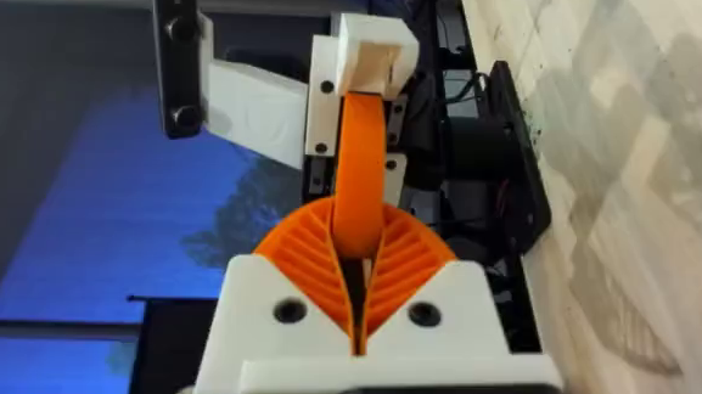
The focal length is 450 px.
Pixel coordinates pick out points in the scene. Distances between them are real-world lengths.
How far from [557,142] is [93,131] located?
2.830 metres

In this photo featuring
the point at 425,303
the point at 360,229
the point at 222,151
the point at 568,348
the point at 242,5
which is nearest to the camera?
the point at 425,303

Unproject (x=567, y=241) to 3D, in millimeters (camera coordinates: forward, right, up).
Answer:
(338, 163, -33)

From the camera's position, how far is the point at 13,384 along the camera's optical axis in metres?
2.245

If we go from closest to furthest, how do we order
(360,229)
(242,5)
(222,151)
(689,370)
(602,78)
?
(360,229) < (689,370) < (602,78) < (222,151) < (242,5)

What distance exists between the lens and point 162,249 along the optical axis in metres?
2.448

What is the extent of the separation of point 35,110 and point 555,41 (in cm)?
307.3

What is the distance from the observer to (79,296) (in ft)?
7.720

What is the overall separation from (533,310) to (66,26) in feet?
11.111

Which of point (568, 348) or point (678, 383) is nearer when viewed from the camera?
point (678, 383)

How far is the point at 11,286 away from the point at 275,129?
107.59 inches

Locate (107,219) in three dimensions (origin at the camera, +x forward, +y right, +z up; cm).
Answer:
(245.8, -135.6, -12.5)

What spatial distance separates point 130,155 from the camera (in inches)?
101.26

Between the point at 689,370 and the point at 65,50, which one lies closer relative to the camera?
the point at 689,370

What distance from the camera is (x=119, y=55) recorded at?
2.778 meters

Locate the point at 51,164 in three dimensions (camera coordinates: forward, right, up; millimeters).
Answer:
(2521, -1721, 186)

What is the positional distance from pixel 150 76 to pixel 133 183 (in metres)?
0.709

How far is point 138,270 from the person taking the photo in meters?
2.409

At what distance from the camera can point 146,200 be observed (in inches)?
98.70

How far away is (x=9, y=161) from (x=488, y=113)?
2927mm

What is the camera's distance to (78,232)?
7.968 ft

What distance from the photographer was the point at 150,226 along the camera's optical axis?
247.0 cm

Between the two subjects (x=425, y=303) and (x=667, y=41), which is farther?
(x=667, y=41)
